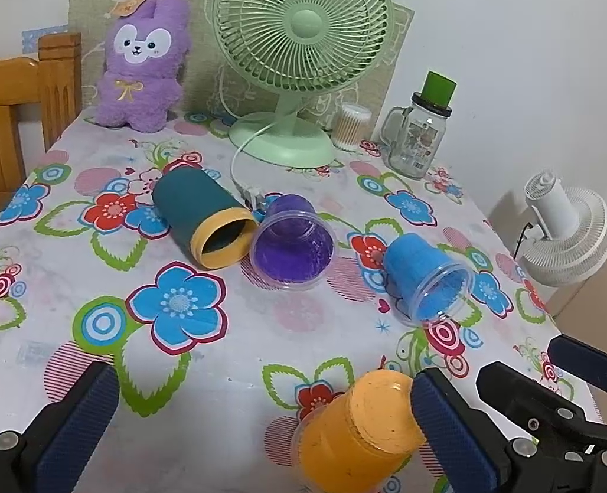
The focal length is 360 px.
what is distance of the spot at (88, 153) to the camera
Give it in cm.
42.9 centimeters
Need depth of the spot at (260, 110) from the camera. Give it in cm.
64.3 centimeters
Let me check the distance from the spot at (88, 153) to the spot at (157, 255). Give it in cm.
23.4 centimeters
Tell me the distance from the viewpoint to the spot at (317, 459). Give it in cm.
19.5 centimeters
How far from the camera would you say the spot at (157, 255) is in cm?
32.7 centimeters
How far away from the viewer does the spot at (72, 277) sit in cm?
27.6 centimeters
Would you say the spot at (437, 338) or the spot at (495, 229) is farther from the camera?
the spot at (495, 229)
